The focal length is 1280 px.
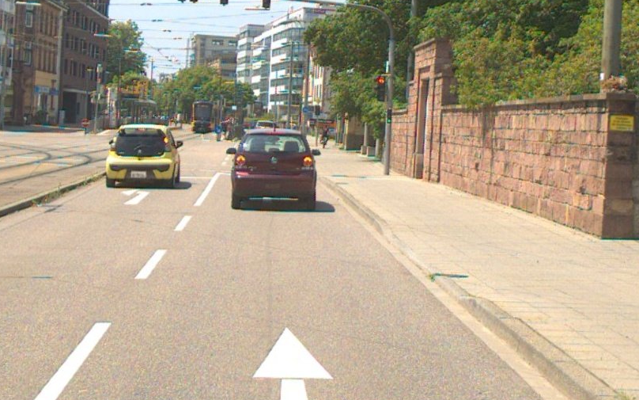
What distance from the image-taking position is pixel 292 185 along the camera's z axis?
23403mm

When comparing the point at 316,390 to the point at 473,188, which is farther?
the point at 473,188

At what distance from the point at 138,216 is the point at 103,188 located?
308 inches

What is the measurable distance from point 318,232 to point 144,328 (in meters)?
9.06

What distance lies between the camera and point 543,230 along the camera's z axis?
18.8m

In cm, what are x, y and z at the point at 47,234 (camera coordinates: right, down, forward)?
(-376, 45, 1757)

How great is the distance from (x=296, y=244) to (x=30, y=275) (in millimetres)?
4595

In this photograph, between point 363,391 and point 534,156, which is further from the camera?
point 534,156

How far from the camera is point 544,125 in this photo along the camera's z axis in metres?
22.2

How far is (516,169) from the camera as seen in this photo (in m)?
24.4

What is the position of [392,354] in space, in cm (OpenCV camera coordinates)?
(50, 99, 873)

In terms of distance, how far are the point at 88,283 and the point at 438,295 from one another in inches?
131

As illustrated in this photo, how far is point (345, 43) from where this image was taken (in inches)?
2127

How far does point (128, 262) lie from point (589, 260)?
17.5 ft

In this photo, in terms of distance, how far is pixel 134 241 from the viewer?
54.9ft

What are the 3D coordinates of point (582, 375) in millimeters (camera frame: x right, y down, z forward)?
(1525, 964, 7525)

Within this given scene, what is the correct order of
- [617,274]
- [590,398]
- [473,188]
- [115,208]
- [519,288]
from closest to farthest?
[590,398] < [519,288] < [617,274] < [115,208] < [473,188]

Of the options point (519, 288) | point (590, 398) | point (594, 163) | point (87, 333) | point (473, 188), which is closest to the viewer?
point (590, 398)

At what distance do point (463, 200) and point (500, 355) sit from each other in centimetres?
1666

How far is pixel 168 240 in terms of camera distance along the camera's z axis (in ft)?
55.3

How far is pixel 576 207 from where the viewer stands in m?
19.8

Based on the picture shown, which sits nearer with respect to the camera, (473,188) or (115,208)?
(115,208)

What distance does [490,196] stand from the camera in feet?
87.0
